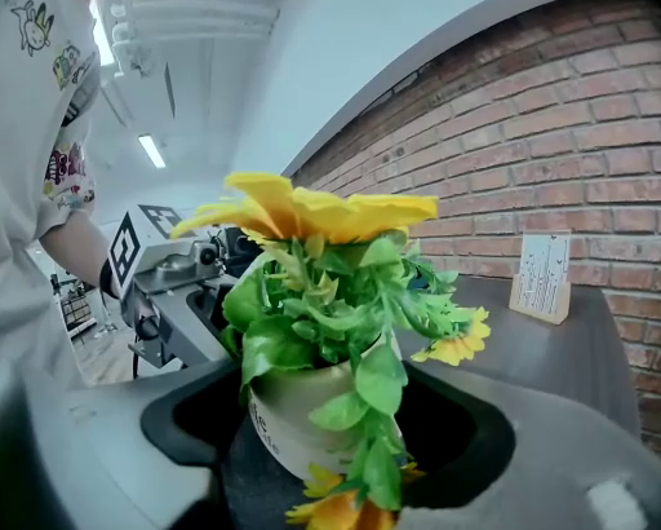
Is it point (331, 239) or point (222, 349) that's closer to the camera? Point (331, 239).
I'm checking: point (486, 254) further than 10 inches from the camera? Yes.
Along the viewing direction, how far away is point (316, 248)? Round it. Spell it out. Three inches.
From this vantage point, how far off is point (325, 217)? Round it. Spell it out. Three inches.
Roughly how far is point (222, 349) from point (340, 388) in the actual scene? Round it. Spell it out. Three inches.
Distance of point (331, 297) from camera < 5 inches? Yes.
What's the length of the vector from point (316, 248) to point (486, 254)? Round it. Spell it out. Twenty-three inches.
